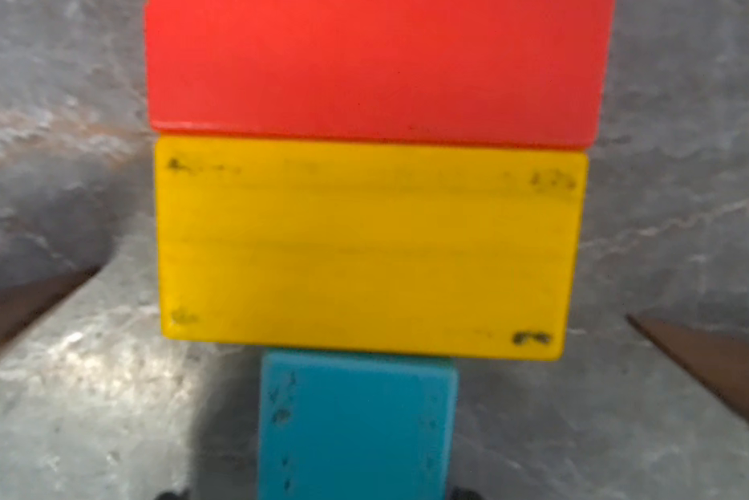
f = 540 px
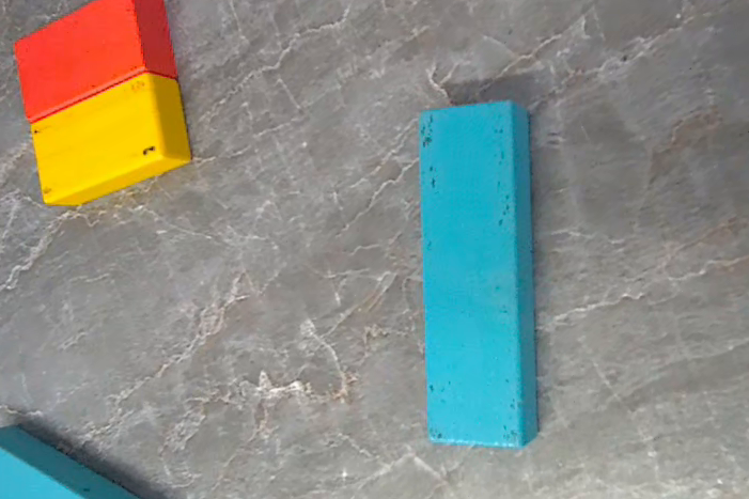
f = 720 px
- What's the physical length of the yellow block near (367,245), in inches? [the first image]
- About 2.3 inches.
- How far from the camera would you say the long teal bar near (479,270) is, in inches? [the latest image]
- The depth is 8.0 inches.
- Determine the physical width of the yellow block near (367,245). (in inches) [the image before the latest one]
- The yellow block near (367,245): about 1.1 inches.
